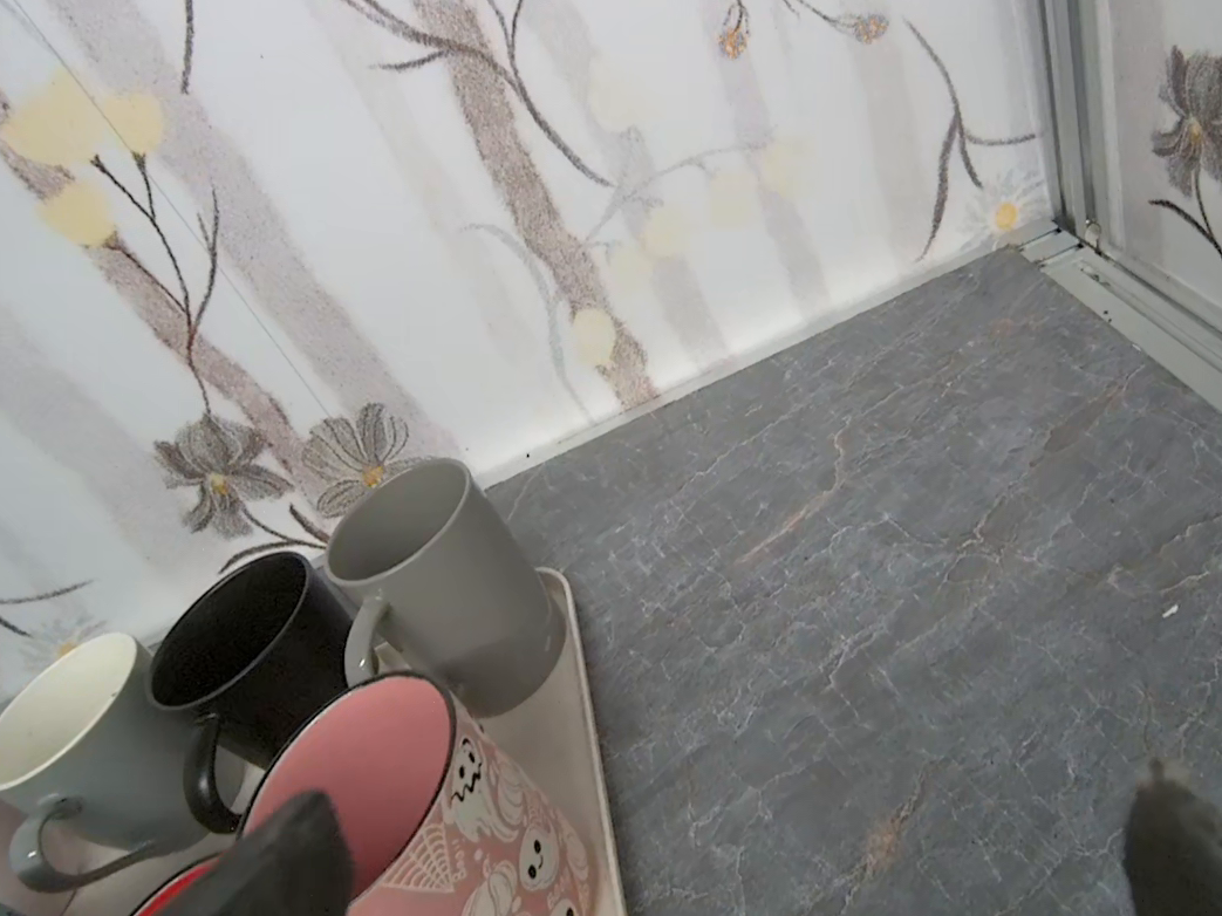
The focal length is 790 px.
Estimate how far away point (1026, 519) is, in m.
0.414
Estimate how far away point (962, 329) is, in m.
0.548
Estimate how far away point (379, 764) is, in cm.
32.3
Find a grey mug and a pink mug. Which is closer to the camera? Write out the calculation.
Grey mug: pixel (450, 583), depth ≈ 39.2 cm
Pink mug: pixel (456, 827), depth ≈ 28.0 cm
Depths: 28.0 < 39.2
Answer: pink mug
